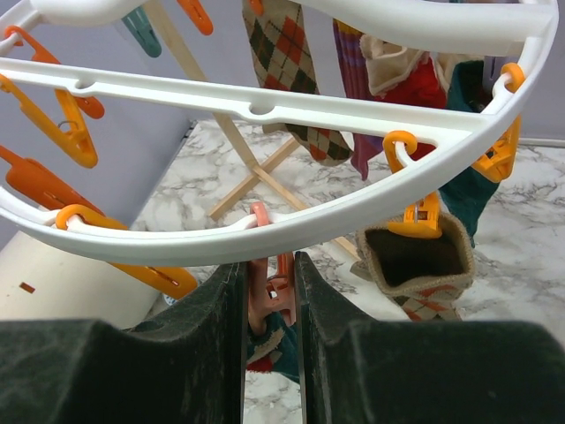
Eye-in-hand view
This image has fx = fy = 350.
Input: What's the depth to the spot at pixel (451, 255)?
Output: ~17.8 centimeters.
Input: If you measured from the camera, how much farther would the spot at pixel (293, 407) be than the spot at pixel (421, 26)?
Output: ~32.5 centimeters.
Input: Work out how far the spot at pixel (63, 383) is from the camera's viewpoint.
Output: ~3.1 centimeters.
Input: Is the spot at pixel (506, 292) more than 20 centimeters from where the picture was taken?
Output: Yes.
